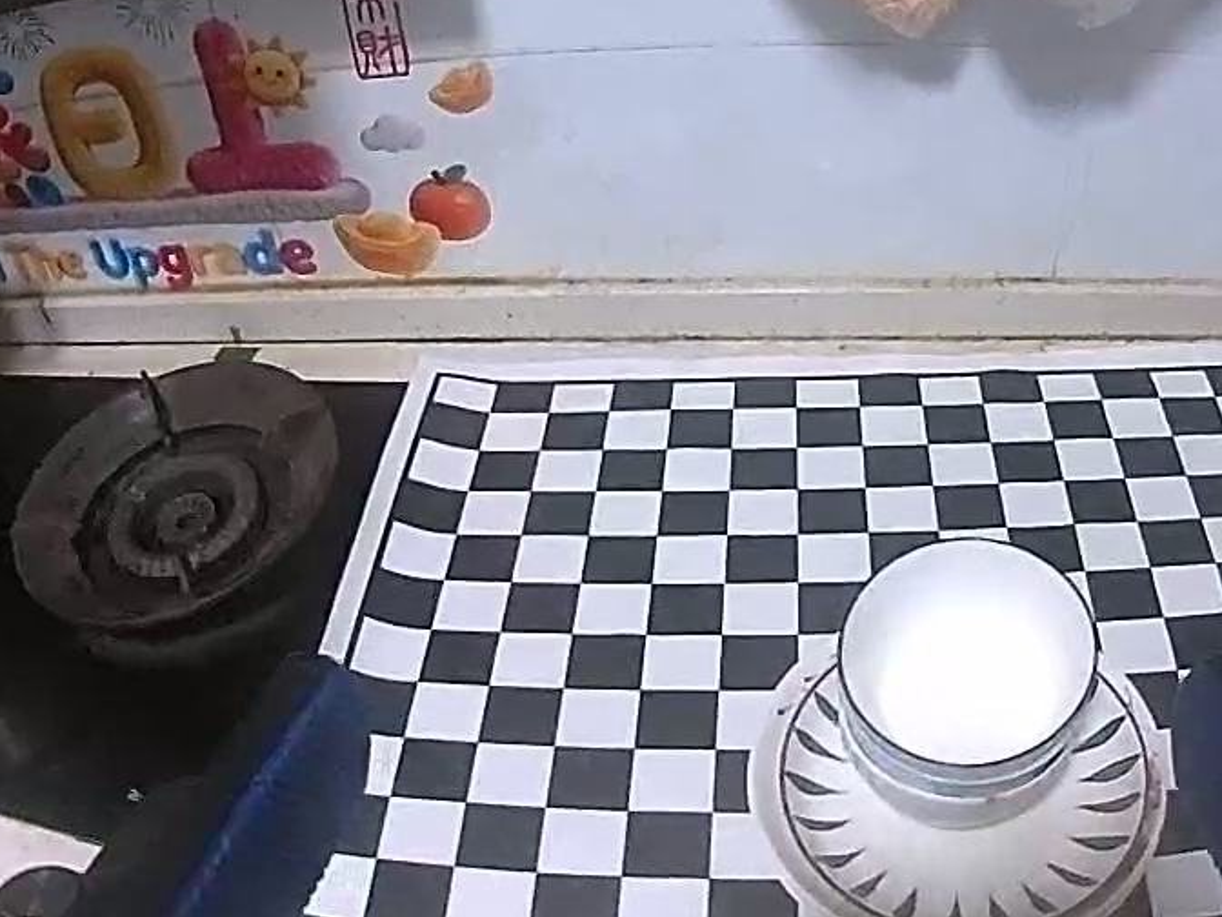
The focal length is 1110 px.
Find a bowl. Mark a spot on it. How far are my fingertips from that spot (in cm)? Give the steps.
Where the fingertips would meet: pixel (763, 626), depth: about 13.1 cm
Bowl: pixel (962, 654), depth: about 46.6 cm
Ahead = object depth - fingertip depth = 46.6 - 13.1 = 33.5 cm
Right of the fingertips: about 8.6 cm
Down from the fingertips: about 10.3 cm
Distance = sqrt(ahead^2 + right^2 + down^2) = sqrt(33.5^2 + 8.6^2 + 10.3^2) = 36.1 cm
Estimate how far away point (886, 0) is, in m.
0.63
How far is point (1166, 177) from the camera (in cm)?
75.6
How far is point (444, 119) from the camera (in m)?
0.75
